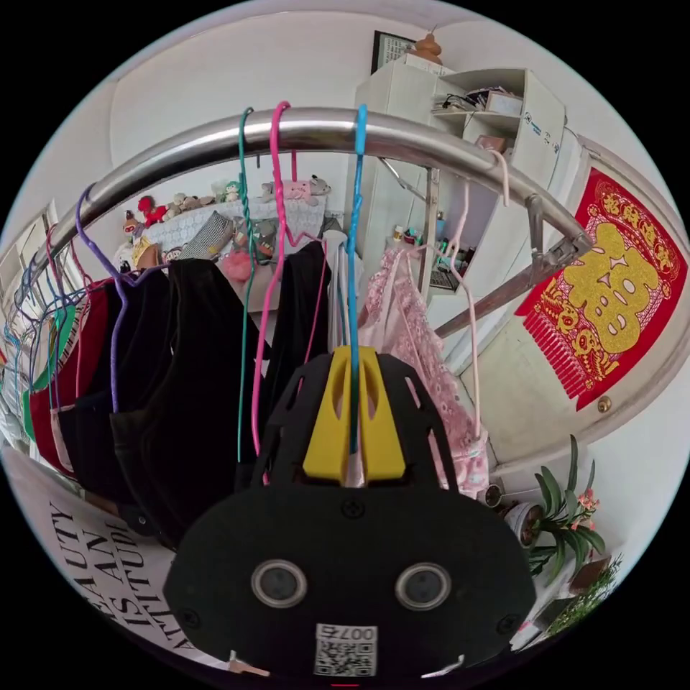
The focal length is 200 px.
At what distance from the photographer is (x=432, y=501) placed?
0.143ft

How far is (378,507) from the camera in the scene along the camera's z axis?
4.4cm

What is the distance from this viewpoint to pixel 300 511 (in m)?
0.044

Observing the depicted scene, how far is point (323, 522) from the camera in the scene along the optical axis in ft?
0.136
